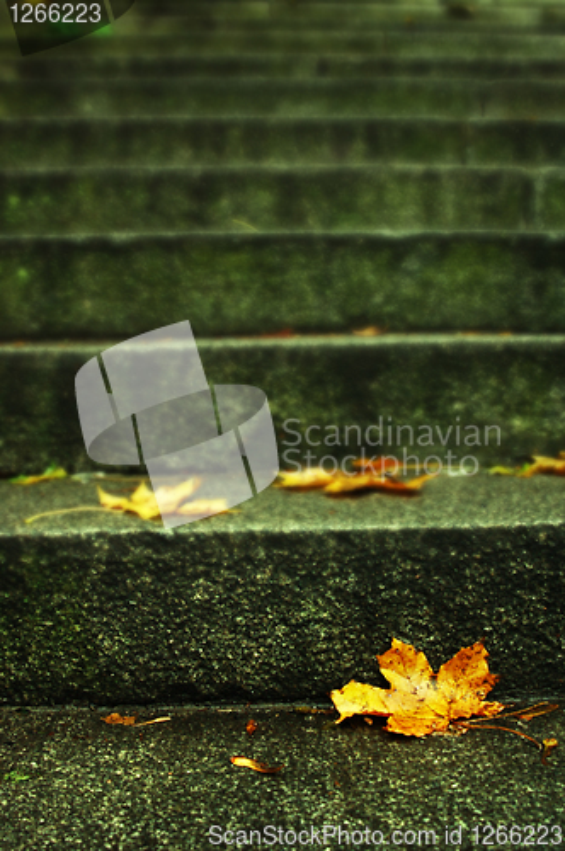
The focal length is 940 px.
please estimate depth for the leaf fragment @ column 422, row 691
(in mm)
737 mm.

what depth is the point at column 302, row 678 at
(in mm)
747 mm.

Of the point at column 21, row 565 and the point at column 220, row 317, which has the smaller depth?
The point at column 21, row 565.

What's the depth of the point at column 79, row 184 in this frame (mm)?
1054 mm.

